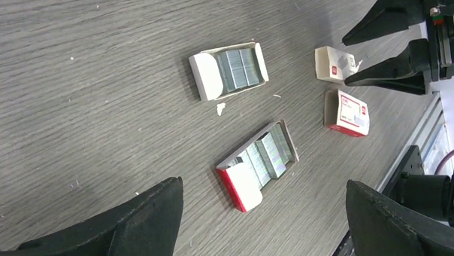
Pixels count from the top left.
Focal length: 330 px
> From the tips of the fingers, how far is it to the red-edged box at (261, 160)?
A. 6.9 cm
B. 10.2 cm
C. 22.1 cm
D. 15.0 cm
B.
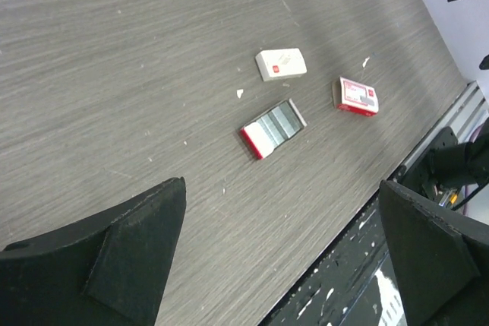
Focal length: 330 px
> From the tips of the fingers, how far is it to the red-and-white box at (354, 96)?
A. 49.1 cm
B. 11.6 cm
C. 30.4 cm
D. 18.8 cm
C.
